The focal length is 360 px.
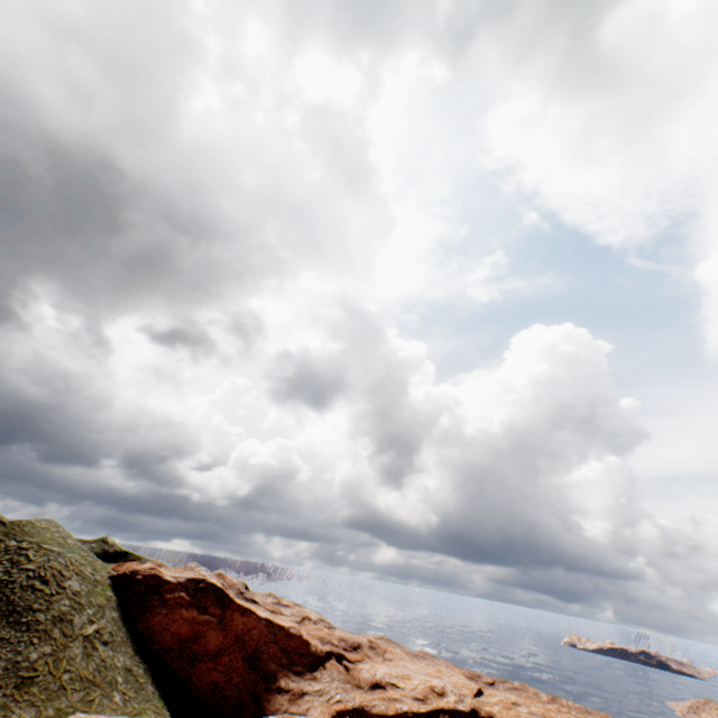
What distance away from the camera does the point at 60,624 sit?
2786 cm

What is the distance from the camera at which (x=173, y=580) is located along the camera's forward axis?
38375mm

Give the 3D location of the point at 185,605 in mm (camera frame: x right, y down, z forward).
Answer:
(-17894, 25423, 37062)

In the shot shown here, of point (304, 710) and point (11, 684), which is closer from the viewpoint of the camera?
point (11, 684)

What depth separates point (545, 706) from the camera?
5134cm

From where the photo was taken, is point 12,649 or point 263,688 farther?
point 263,688

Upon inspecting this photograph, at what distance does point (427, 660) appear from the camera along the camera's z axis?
5334 cm

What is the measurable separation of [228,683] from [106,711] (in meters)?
12.0

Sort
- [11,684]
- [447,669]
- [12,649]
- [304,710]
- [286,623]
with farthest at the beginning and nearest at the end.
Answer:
[447,669], [286,623], [304,710], [12,649], [11,684]

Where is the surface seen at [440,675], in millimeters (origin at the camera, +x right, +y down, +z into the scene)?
(10769, 41961, 47531)

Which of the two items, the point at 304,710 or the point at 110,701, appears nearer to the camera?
the point at 110,701

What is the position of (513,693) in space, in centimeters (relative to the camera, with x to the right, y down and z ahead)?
(2283, 4956, 5312)

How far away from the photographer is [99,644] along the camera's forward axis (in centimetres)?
2911

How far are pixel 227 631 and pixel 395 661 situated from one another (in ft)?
86.0

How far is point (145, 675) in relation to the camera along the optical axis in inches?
1183

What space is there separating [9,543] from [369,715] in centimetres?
3660

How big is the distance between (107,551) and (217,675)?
30610 millimetres

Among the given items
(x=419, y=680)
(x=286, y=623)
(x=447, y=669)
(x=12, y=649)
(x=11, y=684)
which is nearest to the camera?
(x=11, y=684)

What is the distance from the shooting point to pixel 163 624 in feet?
115

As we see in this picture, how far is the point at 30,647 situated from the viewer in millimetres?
25062

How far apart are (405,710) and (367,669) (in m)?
9.92

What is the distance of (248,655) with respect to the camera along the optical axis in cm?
3616

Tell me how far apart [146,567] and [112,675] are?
43.5 feet
